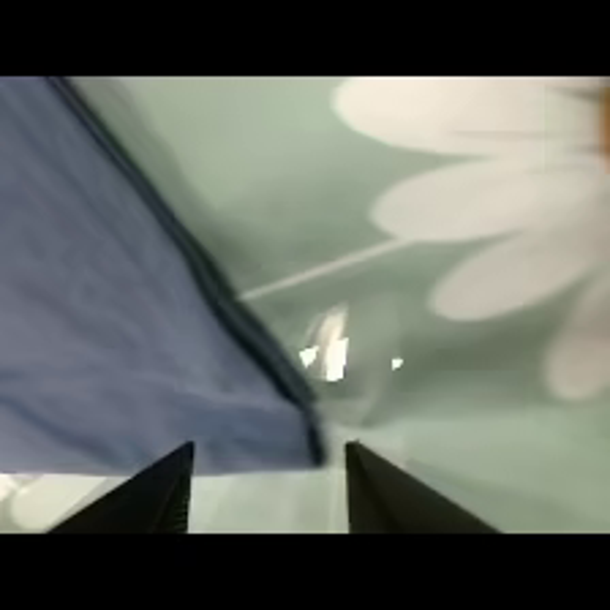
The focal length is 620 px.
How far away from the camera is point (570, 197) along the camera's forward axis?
121 millimetres

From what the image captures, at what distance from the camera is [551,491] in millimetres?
178

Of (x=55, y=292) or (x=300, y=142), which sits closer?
(x=300, y=142)

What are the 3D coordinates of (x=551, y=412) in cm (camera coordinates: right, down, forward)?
(7.3, 1.9, 15.8)

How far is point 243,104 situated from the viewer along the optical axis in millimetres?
136

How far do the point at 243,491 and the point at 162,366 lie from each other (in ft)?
0.223

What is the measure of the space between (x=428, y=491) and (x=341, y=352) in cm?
4.4

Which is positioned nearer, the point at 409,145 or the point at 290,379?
the point at 409,145

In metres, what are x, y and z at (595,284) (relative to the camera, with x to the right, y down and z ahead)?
(0.069, -0.011, 0.131)

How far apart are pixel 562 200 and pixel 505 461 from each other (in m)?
0.083

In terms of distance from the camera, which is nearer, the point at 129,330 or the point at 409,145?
the point at 409,145

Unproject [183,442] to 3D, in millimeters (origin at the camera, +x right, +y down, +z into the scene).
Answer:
(-31, 40, 241)

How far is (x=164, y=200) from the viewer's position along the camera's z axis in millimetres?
163

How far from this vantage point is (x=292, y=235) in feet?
0.504

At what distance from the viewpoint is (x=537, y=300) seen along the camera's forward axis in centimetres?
13.8

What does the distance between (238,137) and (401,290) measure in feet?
0.173

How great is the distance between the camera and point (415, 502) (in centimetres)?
14.8

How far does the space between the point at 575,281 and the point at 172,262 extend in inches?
4.04

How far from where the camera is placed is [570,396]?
0.152 m

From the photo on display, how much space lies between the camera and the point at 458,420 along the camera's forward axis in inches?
6.82

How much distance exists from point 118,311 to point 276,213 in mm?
75
